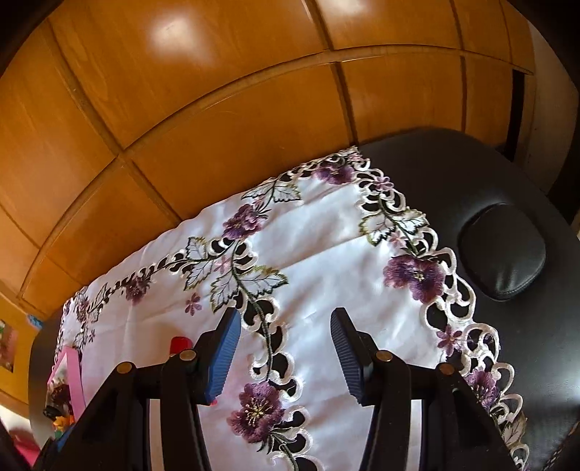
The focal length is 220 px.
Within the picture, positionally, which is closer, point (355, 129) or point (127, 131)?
point (127, 131)

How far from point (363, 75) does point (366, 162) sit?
0.605 ft

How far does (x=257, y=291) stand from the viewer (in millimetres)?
234

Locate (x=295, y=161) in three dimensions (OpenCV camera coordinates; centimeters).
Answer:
(1.9, -17.1, 39.1)

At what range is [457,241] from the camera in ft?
0.613

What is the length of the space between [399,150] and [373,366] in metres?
0.337

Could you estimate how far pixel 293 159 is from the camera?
0.387m

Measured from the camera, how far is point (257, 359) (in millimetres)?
191

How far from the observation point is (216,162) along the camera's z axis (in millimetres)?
353

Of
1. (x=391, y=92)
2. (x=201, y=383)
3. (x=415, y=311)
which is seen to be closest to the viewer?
(x=201, y=383)

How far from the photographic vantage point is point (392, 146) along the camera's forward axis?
306mm

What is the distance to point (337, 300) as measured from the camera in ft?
0.659

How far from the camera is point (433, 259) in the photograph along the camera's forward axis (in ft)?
0.610

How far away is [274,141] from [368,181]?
18.2 centimetres

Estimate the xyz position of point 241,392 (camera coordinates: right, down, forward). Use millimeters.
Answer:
(-40, 129, 174)

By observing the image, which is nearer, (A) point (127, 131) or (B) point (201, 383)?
(B) point (201, 383)

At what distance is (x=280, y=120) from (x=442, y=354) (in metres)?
0.388

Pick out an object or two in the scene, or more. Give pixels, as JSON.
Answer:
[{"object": "round cushion", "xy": [502, 250]}, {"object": "tray", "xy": [74, 375]}]
